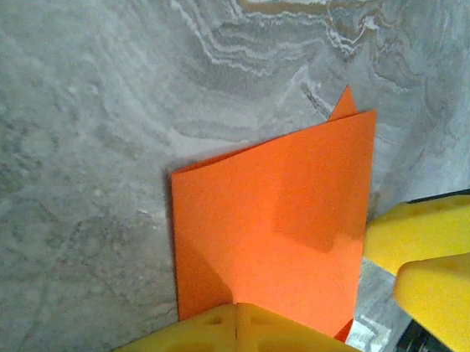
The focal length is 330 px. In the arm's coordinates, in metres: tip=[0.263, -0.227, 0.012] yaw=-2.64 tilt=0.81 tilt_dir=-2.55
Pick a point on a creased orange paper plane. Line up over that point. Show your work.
Creased orange paper plane: at (271, 214)
Going straight down, the gripper lands at: (230, 321)
Error right in the picture ~ 0.015 m
Error up in the picture ~ 0.029 m
Picture right, in the arm's axes = (cos(yaw), sin(yaw)) = (cos(-2.64), sin(-2.64)) = (-0.877, -0.481)
Picture up, in the arm's axes = (-sin(yaw), cos(yaw)) = (0.481, -0.877)
Move = error right * picture right + error up * picture up = 0.015 * (-0.877, -0.481) + 0.029 * (0.481, -0.877) = (0.001, -0.033) m
Target = tip + move = (0.263, -0.227) + (0.001, -0.033) = (0.264, -0.260) m
Distance to move = sqrt(0.001**2 + (-0.033)**2) = 0.033 m
Lined up before the move (within 0.02 m)? 0.033 >= 0.02, so no
